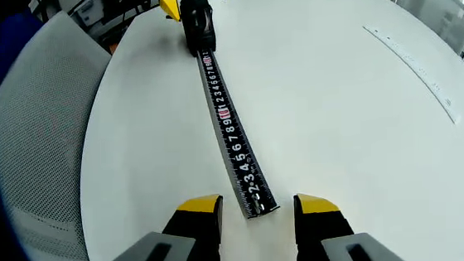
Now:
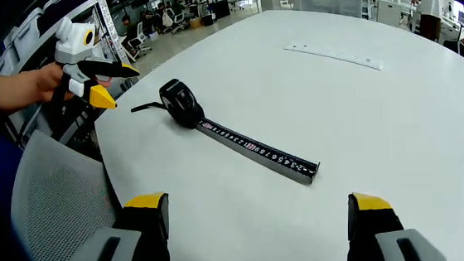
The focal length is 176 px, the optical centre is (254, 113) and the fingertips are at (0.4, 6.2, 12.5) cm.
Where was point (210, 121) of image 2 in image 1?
[213, 57]
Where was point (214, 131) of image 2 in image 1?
[206, 70]
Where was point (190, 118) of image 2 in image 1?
[195, 44]
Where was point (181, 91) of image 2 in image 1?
[199, 9]
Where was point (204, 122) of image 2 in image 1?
[207, 55]
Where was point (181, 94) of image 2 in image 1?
[193, 11]
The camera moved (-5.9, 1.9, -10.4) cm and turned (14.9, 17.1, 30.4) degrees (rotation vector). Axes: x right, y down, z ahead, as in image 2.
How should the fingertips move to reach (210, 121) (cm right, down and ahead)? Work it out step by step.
In image 1: (213, 57)
Lens distortion: small
Without the rotation = (213, 57) rotated by (-14.9, -17.1, -30.4) degrees = (142, 144)
Parallax in x = 142 - 210 = -68 px
Pixels from centre = 142 - 254 = -112 px
Depth = (focal length × move right - pixels from centre × move ahead) / parallax = (176 × (-5.9) - (-112) × (-10.4)) / (-68) = (-1038.4 - 1164.8) / (-68) = -2203.2 / (-68) = 32.4 cm
Right of the camera ≈ -8.3 cm
Down from the camera ≈ 1.4 cm
Offset = (right, down, depth) - fingertips = (-8.3, 1.4, 32.4) - (0.4, 6.2, 12.5) = (-8.7, -4.8, 19.9) cm
Is that point where the fingertips would close? no
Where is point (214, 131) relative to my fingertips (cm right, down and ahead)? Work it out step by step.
In image 1: (206, 70)
Lens distortion: small
Without the rotation = (206, 70) rotated by (-14.9, -17.1, -30.4) degrees = (140, 161)
Parallax in x = 140 - 214 = -74 px
Pixels from centre = 140 - 254 = -114 px
Depth = (focal length × move right - pixels from centre × move ahead) / parallax = (176 × (-5.9) - (-114) × (-10.4)) / (-74) = (-1038.4 - 1185.6) / (-74) = -2224 / (-74) = 30.1 cm
Right of the camera ≈ -7.0 cm
Down from the camera ≈ 3.0 cm
Offset = (right, down, depth) - fingertips = (-7.0, 3.0, 30.1) - (0.4, 6.2, 12.5) = (-7.4, -3.2, 17.6) cm
Is that point where the fingertips would close? no
